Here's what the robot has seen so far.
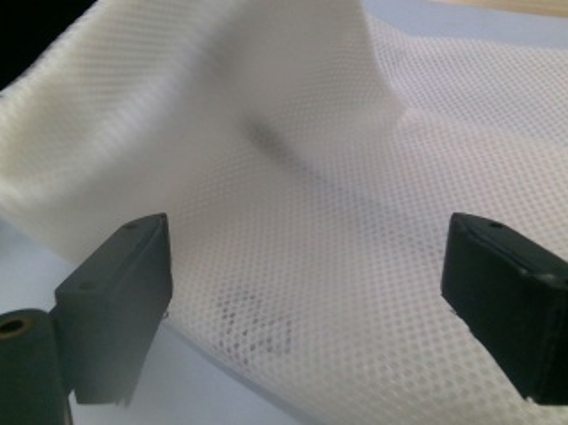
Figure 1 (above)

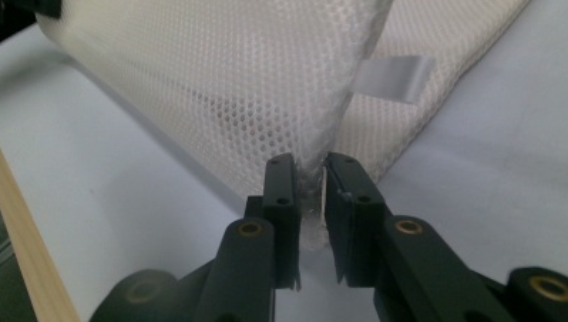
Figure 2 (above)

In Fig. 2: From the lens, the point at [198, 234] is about 160mm away.
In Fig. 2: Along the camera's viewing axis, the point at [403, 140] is 149mm out.
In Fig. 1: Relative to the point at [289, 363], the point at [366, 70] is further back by 79mm.
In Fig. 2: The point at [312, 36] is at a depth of 147mm.
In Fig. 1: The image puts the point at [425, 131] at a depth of 252mm.
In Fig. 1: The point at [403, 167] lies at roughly 237mm from the camera.
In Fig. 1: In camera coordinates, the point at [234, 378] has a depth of 183mm.
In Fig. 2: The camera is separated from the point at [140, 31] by 228mm.
